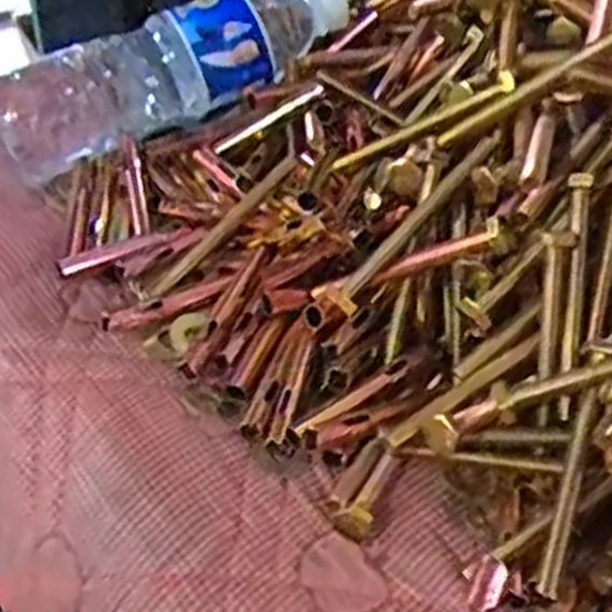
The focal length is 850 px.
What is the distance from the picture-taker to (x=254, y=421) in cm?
37.8

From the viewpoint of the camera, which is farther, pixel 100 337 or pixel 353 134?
pixel 353 134

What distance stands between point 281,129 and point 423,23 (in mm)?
103

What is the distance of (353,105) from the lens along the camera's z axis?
468mm

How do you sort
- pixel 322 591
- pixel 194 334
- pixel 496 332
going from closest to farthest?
pixel 322 591
pixel 496 332
pixel 194 334

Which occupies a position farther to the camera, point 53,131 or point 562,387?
point 53,131

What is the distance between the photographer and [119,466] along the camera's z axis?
0.364 metres

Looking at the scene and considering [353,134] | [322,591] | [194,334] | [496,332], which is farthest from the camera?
[353,134]

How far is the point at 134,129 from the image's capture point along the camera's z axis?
50.7 cm

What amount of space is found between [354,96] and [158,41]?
0.122m

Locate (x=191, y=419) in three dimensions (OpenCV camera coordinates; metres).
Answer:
(-0.051, 0.051, 0.378)

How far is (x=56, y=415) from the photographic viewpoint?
387 mm

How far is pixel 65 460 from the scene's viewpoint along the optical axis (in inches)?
14.79

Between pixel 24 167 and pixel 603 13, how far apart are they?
0.336m

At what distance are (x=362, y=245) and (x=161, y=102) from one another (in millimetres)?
190

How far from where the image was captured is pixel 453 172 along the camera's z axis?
0.390 metres

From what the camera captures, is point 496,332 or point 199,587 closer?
point 199,587

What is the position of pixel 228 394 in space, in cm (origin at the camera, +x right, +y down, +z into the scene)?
(-3.6, 4.1, 39.3)

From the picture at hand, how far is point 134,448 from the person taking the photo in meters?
0.368

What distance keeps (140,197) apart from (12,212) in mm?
74

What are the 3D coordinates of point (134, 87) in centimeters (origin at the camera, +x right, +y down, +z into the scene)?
(-10.1, -12.9, 50.4)

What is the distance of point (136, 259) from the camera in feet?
1.428

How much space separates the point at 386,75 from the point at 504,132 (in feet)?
0.405
